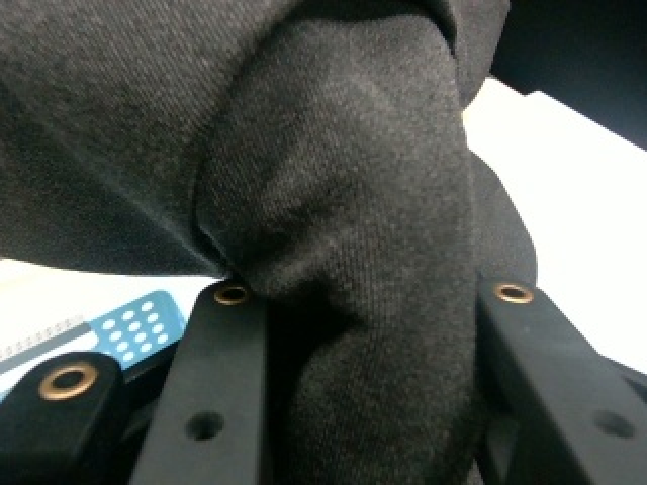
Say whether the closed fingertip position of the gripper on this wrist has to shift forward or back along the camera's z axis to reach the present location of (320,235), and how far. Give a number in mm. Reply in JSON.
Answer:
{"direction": "back", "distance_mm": 46}

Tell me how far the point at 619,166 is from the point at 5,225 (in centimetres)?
71.0

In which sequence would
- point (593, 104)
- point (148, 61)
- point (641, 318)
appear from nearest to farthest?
1. point (148, 61)
2. point (641, 318)
3. point (593, 104)

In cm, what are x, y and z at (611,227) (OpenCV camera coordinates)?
(34.5, -1.8, 52.9)

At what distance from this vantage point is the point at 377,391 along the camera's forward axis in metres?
0.07

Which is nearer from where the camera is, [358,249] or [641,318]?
[358,249]

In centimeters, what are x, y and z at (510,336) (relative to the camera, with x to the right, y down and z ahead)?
(2.9, 1.5, 6.8)

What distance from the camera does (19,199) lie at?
8.1cm

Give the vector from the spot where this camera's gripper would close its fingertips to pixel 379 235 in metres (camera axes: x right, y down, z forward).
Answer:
(0.000, -0.003, -0.047)

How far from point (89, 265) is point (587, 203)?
602 mm

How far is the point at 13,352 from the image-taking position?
0.29 m

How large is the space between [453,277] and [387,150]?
2.3cm

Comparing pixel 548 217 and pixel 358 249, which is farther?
pixel 548 217

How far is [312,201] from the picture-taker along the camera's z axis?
0.06 meters

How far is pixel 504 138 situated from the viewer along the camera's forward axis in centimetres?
63.7

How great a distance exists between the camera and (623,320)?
446 mm

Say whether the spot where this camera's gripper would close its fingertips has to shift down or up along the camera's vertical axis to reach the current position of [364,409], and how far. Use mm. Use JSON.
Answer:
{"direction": "down", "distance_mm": 23}

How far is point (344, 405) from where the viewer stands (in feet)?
0.22

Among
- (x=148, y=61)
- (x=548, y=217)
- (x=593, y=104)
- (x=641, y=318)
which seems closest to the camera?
(x=148, y=61)

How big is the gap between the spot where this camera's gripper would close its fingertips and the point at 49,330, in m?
0.29

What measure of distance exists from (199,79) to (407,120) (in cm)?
3.1

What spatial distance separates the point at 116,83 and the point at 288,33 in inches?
1.00

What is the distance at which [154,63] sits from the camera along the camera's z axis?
0.06 m

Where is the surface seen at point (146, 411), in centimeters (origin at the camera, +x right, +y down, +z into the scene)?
(-2.9, 2.7, 7.0)

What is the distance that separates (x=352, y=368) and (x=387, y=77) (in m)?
0.04

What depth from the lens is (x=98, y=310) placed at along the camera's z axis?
12.63 inches

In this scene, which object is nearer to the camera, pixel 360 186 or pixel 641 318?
pixel 360 186
